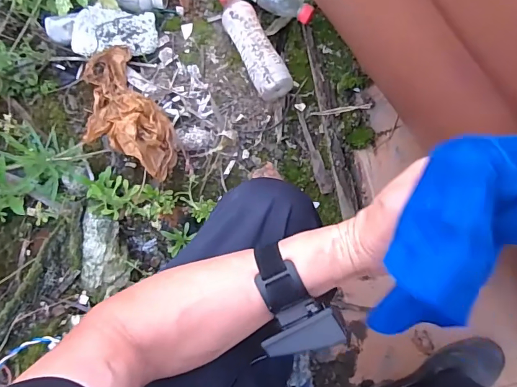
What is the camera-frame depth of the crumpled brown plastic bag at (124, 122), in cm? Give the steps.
Opposite edges: (89, 59), (161, 182)
True size across the line of sight ≈ 25.1 cm
Size in the image = √((161 − 89)² + (182 − 59)²) = 143 px
Focal length ≈ 410 px
Distance from the camera = focal length × true size ÷ size in the image = 410 × 25.1 ÷ 143 = 72.0 cm
